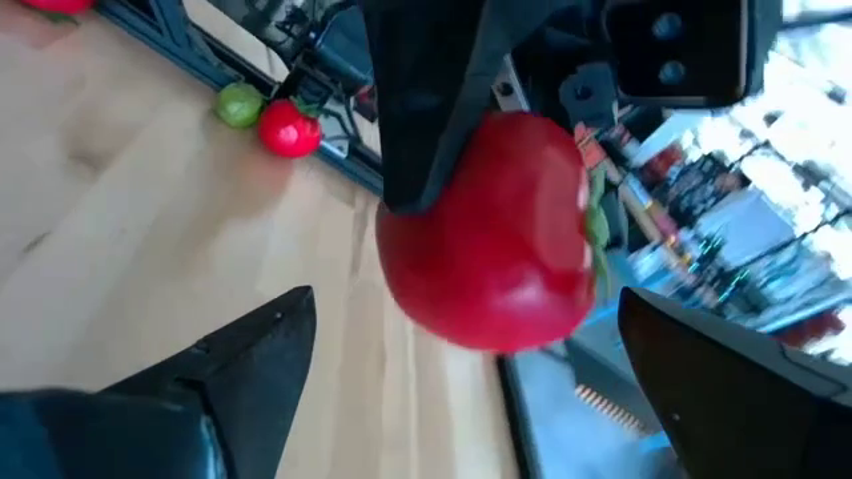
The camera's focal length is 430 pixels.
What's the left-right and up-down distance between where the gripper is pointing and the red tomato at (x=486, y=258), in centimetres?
Right by 0.3 centimetres and up by 1.8 centimetres
